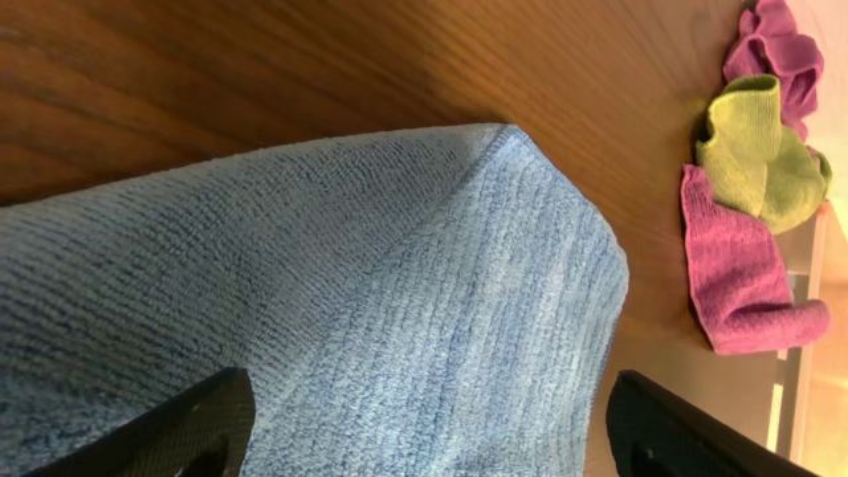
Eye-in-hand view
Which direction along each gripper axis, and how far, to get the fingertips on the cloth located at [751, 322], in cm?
Shift 28.4 cm right, 15.7 cm down and 23.3 cm forward.
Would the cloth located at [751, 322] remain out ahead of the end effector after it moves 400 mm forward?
no
